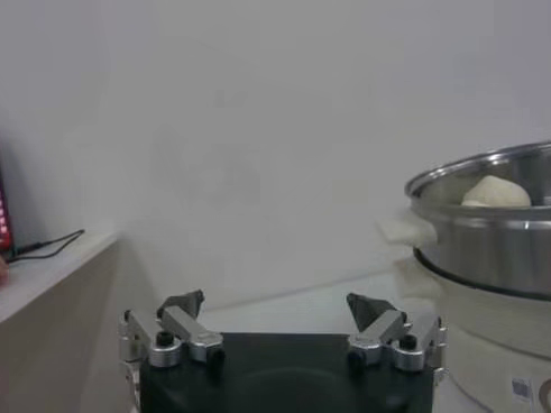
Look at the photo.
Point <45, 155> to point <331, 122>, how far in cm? 53.9 centimetres.
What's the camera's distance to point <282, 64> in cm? 64.6 centimetres.
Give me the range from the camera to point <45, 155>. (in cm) 68.0 centimetres.
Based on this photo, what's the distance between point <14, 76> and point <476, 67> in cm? 82.3 centimetres.
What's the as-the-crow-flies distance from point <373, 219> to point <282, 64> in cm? 32.6 centimetres.
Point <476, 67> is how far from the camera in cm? 64.1 centimetres.
